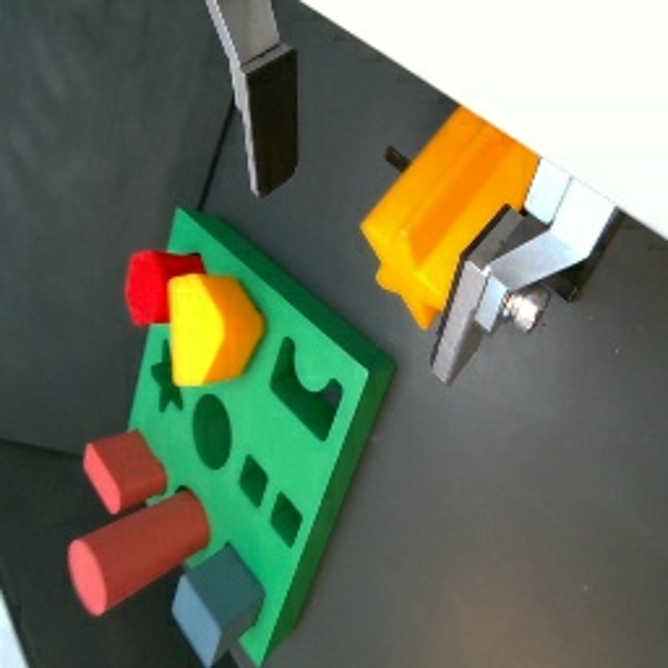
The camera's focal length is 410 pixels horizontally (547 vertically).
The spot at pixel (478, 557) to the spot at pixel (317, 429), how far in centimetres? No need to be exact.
14 cm
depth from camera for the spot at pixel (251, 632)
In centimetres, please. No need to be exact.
36 cm
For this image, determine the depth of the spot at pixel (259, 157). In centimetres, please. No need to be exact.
15 cm
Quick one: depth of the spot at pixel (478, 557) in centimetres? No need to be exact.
30 cm
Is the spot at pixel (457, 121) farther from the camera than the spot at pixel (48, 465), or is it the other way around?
the spot at pixel (48, 465)
